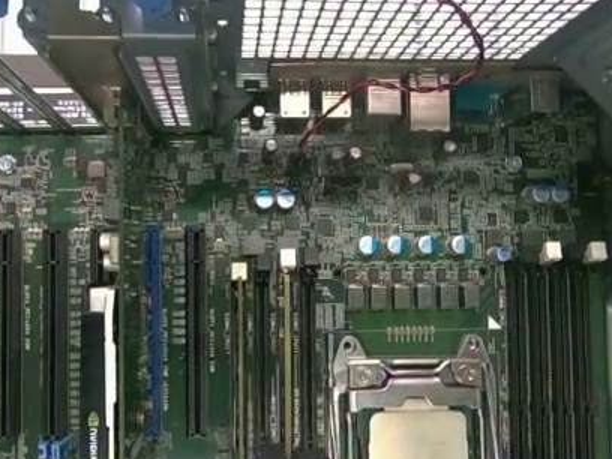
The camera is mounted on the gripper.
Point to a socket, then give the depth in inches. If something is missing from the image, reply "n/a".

(419, 453), 10.2 inches

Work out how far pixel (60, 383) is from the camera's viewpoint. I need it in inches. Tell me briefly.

Looking through the camera, pixel (60, 383) is about 9.7 inches away.

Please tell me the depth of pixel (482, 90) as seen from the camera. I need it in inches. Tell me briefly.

Along the camera's viewing axis, pixel (482, 90) is 10.7 inches out.

